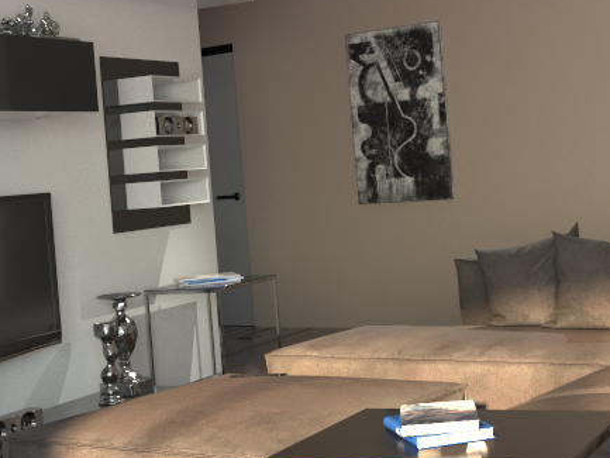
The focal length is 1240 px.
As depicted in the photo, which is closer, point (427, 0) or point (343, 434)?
point (343, 434)

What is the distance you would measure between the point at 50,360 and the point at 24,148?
39.2 inches

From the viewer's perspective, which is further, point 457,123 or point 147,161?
point 457,123

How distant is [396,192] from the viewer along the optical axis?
8.30 meters

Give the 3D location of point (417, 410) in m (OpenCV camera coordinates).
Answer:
(0.23, 0.37, 2.55)

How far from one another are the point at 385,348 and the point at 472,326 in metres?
0.45

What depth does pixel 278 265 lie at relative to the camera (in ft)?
29.6

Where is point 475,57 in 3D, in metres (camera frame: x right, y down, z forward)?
(1.10, -1.11, 7.88)

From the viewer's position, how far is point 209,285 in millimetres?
6479

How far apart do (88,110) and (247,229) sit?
3604 mm

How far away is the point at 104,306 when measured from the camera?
6.31m

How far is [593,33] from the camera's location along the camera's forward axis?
7370mm

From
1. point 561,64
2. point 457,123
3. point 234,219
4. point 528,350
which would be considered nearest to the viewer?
point 528,350

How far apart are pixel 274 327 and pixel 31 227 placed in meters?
3.62

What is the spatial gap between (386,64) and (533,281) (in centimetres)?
360

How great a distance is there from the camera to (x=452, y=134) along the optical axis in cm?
803

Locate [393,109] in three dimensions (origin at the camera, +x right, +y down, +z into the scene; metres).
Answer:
(0.60, -0.80, 8.26)

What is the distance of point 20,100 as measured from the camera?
207 inches

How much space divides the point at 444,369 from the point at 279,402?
40.8 inches

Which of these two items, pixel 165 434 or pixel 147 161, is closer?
pixel 165 434

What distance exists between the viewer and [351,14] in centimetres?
844

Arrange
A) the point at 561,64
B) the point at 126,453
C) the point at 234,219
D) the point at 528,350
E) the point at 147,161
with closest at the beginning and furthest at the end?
the point at 126,453, the point at 528,350, the point at 147,161, the point at 561,64, the point at 234,219

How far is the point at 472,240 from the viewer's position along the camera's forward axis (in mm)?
8012
